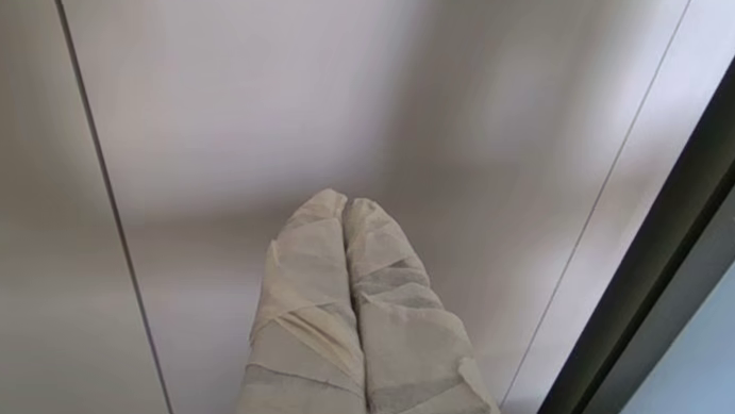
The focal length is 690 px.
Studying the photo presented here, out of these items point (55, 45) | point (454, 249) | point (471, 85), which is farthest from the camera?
point (454, 249)

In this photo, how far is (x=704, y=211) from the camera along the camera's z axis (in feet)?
2.38

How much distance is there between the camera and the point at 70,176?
52.5 cm

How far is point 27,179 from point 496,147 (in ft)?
1.28

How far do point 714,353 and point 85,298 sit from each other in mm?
704

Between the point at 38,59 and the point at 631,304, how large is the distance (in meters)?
0.70

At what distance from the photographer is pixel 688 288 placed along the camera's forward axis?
2.482 feet

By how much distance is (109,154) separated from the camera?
20.55 inches

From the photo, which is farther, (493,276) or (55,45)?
(493,276)

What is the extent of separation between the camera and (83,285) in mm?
620

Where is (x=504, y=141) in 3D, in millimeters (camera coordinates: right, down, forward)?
(116, -57, 621)

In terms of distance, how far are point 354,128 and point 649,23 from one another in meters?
0.24

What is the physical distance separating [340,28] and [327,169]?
135 millimetres

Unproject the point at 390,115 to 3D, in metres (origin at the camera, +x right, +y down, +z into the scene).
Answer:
(0.017, -0.074, 0.568)

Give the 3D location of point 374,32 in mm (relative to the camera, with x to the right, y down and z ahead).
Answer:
(4, -124, 508)

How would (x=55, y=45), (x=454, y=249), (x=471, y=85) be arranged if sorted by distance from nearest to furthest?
(x=55, y=45)
(x=471, y=85)
(x=454, y=249)

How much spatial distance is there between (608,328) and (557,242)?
21.9 centimetres

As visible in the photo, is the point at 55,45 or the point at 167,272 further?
the point at 167,272

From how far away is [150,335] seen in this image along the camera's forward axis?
700 mm

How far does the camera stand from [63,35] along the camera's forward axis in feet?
1.46

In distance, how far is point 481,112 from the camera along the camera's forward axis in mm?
589

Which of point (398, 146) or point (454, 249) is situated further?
point (454, 249)

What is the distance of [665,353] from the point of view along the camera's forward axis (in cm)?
81.4
